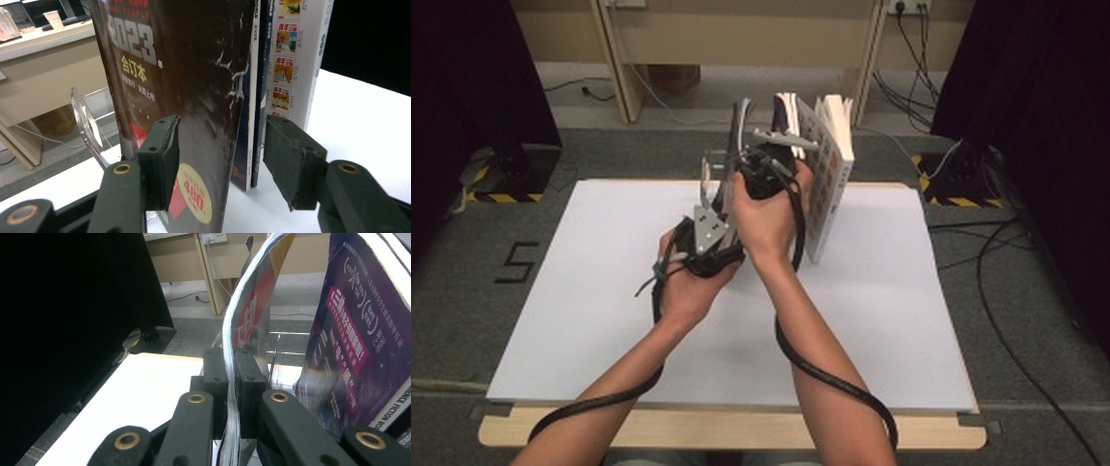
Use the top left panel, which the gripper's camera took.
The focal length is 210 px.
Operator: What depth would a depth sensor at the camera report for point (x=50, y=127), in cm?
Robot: about 163.7 cm
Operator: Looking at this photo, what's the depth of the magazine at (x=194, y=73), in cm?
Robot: about 11.7 cm
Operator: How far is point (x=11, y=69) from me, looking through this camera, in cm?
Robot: about 113.9 cm
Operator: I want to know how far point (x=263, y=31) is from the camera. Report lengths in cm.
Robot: about 16.6 cm
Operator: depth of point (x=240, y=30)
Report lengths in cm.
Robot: about 8.5 cm
